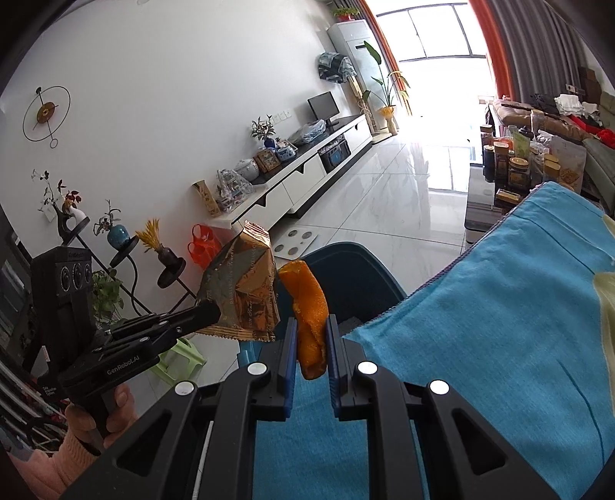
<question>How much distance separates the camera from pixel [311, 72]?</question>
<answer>199.5 cm</answer>
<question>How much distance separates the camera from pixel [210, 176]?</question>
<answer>154.8 cm</answer>
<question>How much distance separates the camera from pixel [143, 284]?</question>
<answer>130.9 cm</answer>
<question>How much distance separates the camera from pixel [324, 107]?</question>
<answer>213.2 cm</answer>
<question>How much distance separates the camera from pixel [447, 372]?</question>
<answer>11.8 cm</answer>
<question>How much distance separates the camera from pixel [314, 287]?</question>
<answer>13.8 cm</answer>
